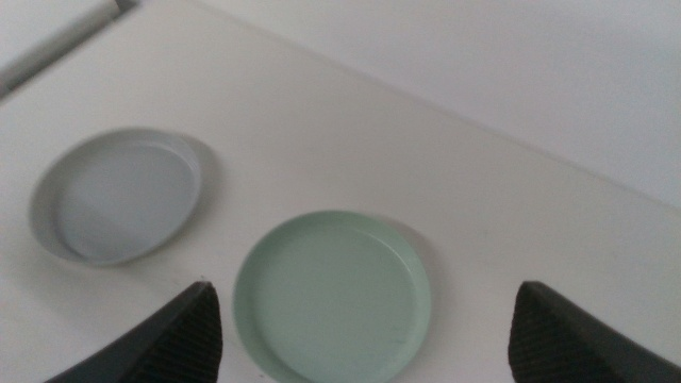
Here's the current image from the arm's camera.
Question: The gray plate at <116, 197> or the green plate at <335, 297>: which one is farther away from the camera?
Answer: the gray plate

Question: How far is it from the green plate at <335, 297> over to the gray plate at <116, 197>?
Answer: 11.0 inches

